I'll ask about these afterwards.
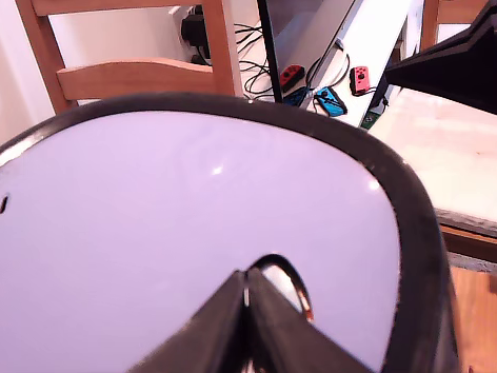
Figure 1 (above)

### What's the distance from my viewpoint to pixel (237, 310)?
Pixel (237, 310) has a depth from the camera of 0.108 m.

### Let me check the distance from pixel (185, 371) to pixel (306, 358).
The straight-line distance between pixel (185, 371) and pixel (306, 358) is 0.021 m.

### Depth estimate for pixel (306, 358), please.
The camera is separated from pixel (306, 358) by 0.085 m.

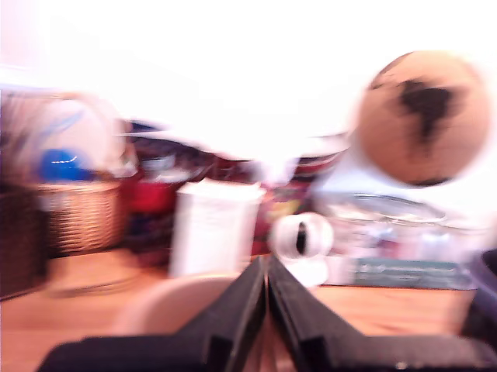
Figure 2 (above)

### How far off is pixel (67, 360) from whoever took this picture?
The distance between the lens and pixel (67, 360) is 0.054 m.

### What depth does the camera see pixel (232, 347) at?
From the lens, pixel (232, 347) is about 0.074 m away.

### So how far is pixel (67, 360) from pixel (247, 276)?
The 3D distance between pixel (67, 360) and pixel (247, 276) comes to 0.063 m.

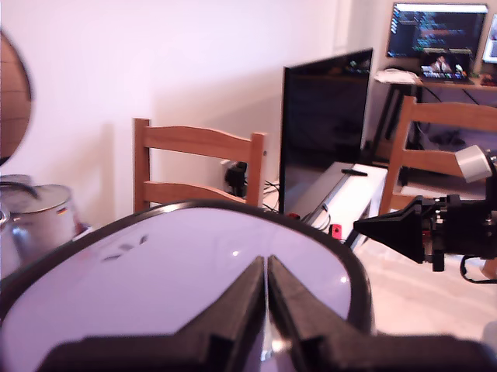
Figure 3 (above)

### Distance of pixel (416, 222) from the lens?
Along the camera's viewing axis, pixel (416, 222) is 0.460 m out.

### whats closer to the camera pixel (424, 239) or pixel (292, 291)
Between pixel (424, 239) and pixel (292, 291), the one more in the foreground is pixel (292, 291).

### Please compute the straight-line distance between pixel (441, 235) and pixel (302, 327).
The segment joining pixel (441, 235) and pixel (302, 327) has a length of 0.423 m.

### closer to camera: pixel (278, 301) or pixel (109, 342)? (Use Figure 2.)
For pixel (278, 301) versus pixel (109, 342), closer to the camera is pixel (109, 342).

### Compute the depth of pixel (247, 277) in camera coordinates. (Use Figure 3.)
Pixel (247, 277) is at a depth of 0.110 m.

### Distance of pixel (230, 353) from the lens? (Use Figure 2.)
The range from the camera to pixel (230, 353) is 0.071 m.

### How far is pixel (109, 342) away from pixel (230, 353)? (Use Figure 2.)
Measured point to point, pixel (109, 342) and pixel (230, 353) are 0.025 m apart.

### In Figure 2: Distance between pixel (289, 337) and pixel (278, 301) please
Going straight from pixel (289, 337) to pixel (278, 301) covers 0.014 m.

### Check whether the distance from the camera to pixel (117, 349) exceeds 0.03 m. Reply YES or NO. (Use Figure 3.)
YES

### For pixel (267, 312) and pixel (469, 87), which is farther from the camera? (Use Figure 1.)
Of pixel (267, 312) and pixel (469, 87), the more remote from the camera is pixel (469, 87).

